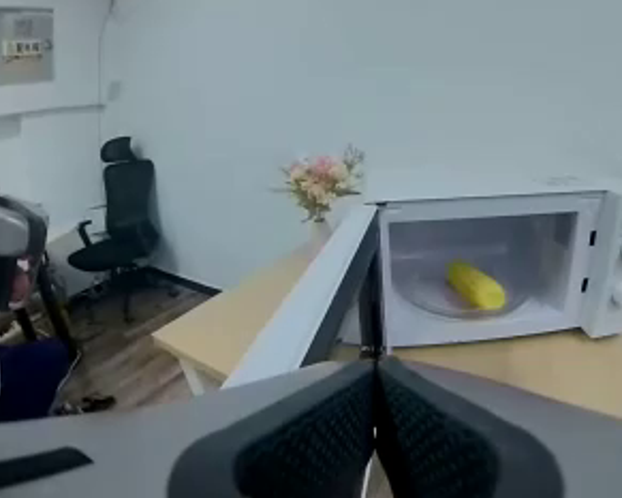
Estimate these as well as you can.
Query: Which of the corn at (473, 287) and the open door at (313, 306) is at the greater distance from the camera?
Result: the corn
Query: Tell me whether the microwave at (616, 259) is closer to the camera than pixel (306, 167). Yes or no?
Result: yes
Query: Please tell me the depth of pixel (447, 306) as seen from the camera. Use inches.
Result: 20.0 in
